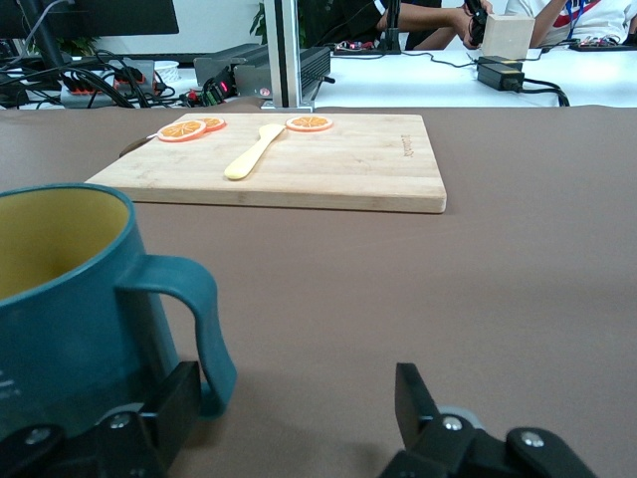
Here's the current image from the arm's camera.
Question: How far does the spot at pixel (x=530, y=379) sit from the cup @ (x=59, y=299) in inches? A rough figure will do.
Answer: The segment joining the cup @ (x=59, y=299) and the spot at pixel (x=530, y=379) has a length of 8 inches.

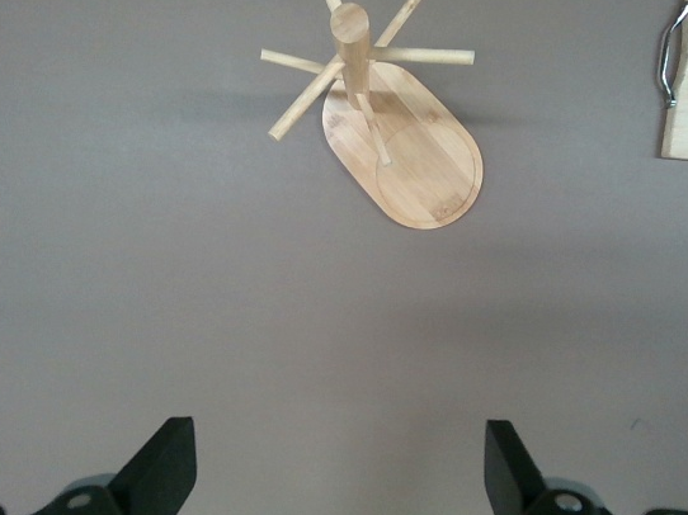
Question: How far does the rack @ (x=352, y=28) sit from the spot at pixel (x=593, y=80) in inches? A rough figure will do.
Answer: The segment joining the spot at pixel (x=593, y=80) and the rack @ (x=352, y=28) has a length of 16 inches.

